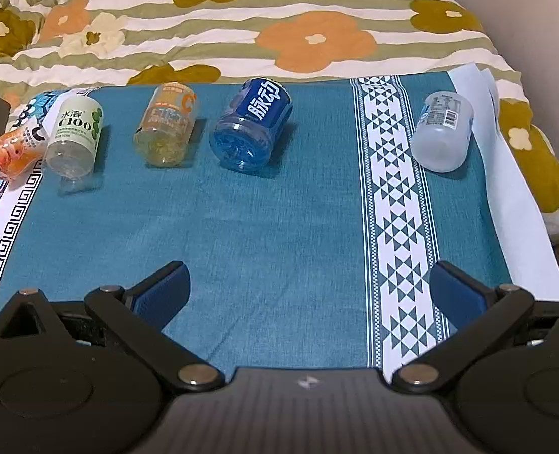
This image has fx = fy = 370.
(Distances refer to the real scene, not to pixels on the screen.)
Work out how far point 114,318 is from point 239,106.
about 12.9 inches
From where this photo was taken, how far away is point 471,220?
about 13.9 inches
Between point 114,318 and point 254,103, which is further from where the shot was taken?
point 254,103
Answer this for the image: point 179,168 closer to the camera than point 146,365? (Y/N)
N
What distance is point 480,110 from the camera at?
about 15.3 inches
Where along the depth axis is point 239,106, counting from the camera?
about 14.6 inches
